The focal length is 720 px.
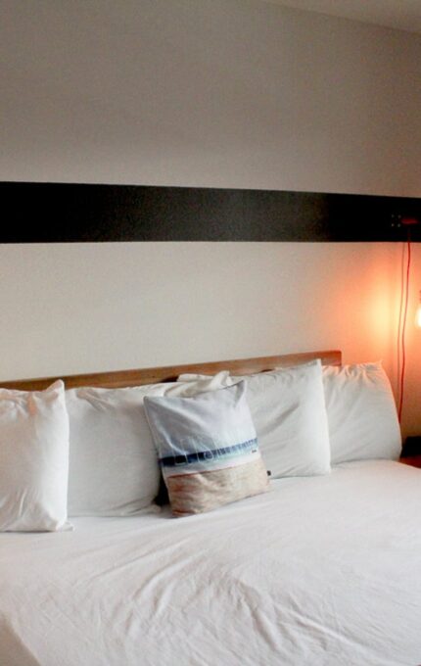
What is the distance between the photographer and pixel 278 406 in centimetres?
271

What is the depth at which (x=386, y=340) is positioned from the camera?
340cm

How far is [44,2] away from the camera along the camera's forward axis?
2469 mm

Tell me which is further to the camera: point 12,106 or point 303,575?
point 12,106

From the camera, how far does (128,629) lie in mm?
1577

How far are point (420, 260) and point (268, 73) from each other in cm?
116

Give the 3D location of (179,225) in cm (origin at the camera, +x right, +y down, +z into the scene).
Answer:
(-12, -42, 281)

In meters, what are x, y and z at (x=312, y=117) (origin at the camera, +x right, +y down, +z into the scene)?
(0.44, -0.92, 3.10)

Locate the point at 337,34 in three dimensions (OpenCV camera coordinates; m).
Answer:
(0.55, -1.29, 3.13)

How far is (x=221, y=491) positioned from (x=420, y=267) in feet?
5.59

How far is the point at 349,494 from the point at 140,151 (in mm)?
1452

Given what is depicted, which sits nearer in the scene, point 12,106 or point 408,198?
point 12,106

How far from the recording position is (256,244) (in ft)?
9.85

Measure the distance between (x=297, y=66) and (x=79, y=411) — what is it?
1725 mm

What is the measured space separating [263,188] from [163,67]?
632mm

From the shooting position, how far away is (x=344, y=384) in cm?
297

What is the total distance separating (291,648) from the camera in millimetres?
1486

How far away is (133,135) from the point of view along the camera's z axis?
2684 millimetres

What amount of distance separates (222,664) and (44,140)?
1.81 meters

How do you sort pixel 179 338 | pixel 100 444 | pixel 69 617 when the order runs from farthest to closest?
pixel 179 338
pixel 100 444
pixel 69 617

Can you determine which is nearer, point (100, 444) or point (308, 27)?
point (100, 444)

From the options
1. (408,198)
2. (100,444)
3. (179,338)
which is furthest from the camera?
(408,198)

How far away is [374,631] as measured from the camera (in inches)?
61.4
